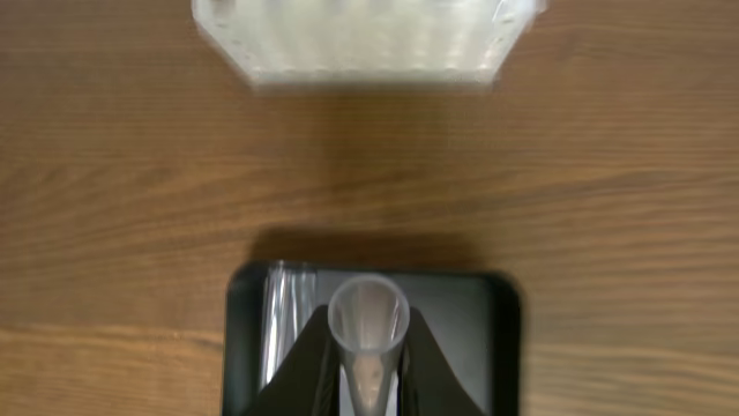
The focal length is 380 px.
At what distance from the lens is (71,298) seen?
28.5 cm

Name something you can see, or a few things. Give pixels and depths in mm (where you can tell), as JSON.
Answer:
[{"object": "black rectangular plastic tray", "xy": [498, 346], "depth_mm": 256}, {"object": "white perforated plastic rack", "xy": [370, 42], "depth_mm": 233}, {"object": "clear test tube", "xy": [368, 314]}]

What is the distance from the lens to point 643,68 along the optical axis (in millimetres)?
268

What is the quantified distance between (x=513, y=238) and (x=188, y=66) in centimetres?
27.8

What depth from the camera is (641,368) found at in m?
0.253

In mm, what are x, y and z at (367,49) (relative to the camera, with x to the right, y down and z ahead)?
(-1, -105, 243)

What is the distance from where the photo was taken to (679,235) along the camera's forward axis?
258 millimetres

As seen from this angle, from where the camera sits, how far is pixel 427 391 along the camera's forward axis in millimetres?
63

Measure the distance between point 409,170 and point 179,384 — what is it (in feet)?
0.752

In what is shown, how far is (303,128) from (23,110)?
0.230 m

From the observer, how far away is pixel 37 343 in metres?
0.284

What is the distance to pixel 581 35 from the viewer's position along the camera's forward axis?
27.4 centimetres

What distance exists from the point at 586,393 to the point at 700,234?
0.135 metres

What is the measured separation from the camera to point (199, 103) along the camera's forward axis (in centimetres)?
29.0

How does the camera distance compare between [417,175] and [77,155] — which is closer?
[417,175]

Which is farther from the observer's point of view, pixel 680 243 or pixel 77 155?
pixel 77 155

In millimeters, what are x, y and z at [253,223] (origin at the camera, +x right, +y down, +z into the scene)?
(-86, 9, 279)
